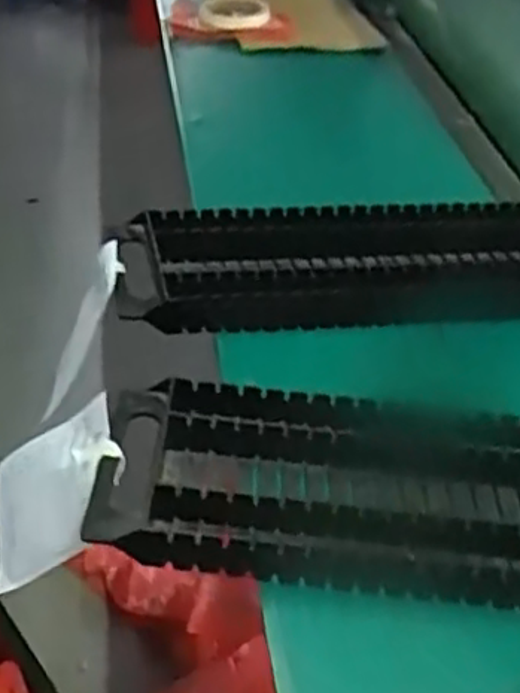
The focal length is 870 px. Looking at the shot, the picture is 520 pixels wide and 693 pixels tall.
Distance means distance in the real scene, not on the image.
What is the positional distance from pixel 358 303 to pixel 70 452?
0.864ft

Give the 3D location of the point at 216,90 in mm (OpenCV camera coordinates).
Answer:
(-55, -309, 1113)

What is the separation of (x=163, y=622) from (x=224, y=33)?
838 mm

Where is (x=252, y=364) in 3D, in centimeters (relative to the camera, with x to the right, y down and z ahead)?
(-0.6, 1.5, 69.4)

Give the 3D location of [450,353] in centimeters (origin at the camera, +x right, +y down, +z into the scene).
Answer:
(15.2, 0.8, 71.9)

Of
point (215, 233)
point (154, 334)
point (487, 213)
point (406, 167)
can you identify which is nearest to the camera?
point (154, 334)

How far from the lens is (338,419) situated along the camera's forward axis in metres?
0.570

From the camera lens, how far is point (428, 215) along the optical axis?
31.59 inches

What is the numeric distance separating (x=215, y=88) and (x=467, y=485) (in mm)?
709

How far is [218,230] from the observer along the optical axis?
0.730 m

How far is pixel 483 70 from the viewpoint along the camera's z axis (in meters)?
1.797

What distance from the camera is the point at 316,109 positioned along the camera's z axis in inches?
44.94

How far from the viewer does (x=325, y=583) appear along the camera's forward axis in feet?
1.572

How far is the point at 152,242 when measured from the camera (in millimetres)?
727

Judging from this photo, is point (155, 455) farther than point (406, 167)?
No

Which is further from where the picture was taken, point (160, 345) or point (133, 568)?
point (133, 568)

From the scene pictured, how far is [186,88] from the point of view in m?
1.080

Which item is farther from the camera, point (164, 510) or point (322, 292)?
point (322, 292)

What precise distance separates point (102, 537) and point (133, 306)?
22.2 cm

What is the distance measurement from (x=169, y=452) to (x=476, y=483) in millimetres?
197

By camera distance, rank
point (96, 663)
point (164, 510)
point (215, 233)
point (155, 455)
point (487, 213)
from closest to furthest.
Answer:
point (164, 510), point (155, 455), point (215, 233), point (487, 213), point (96, 663)

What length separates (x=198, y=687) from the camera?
111.5 cm

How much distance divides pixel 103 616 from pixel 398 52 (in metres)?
0.903
